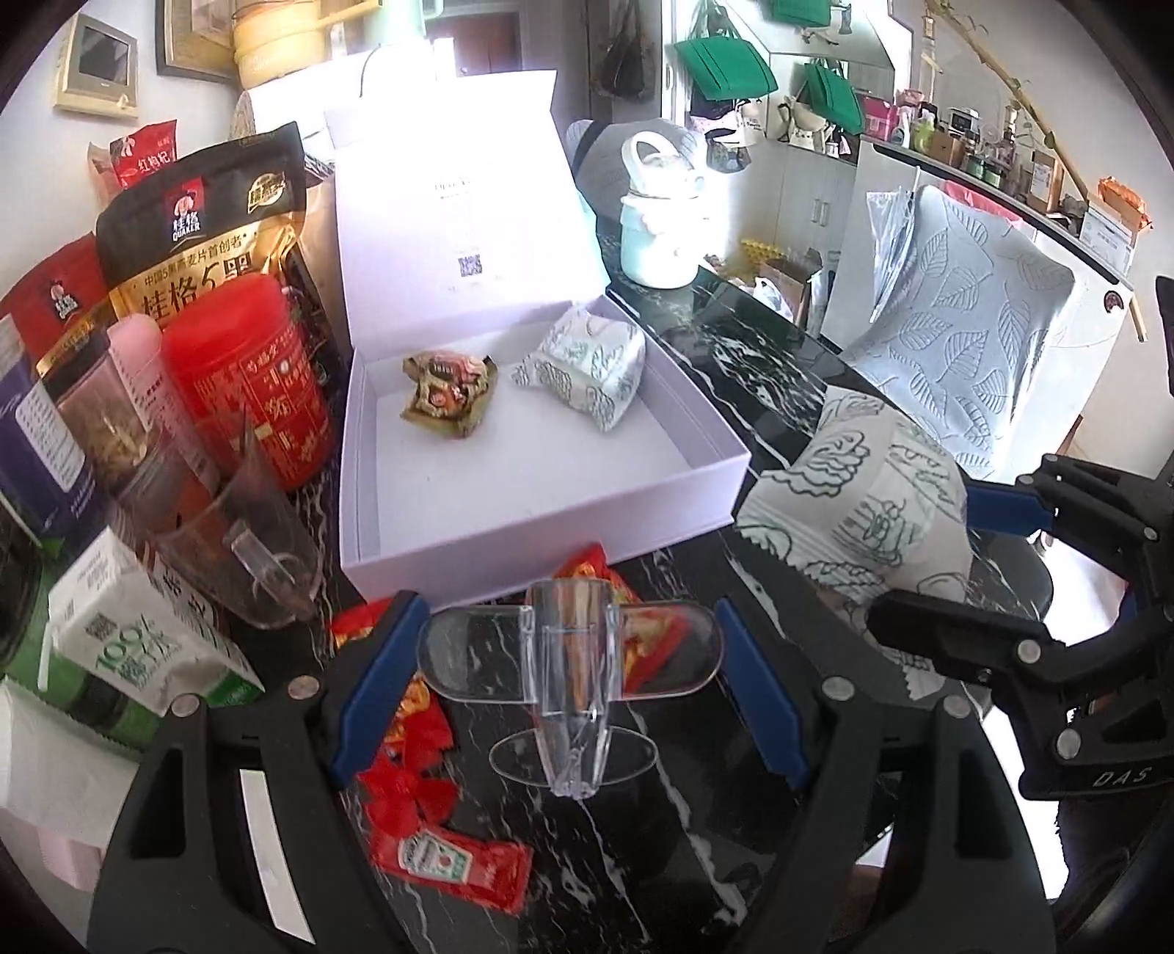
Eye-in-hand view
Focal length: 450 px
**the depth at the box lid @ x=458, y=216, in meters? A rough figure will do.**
Roughly 0.34m.

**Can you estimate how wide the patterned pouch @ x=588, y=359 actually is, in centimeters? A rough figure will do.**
8cm, roughly.

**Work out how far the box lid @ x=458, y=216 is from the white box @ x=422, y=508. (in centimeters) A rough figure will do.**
About 26cm, straight-line.

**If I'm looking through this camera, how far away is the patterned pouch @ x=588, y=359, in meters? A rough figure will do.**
It's roughly 0.32m from the lens.

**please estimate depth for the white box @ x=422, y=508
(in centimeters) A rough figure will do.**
It's roughly 29cm from the lens.

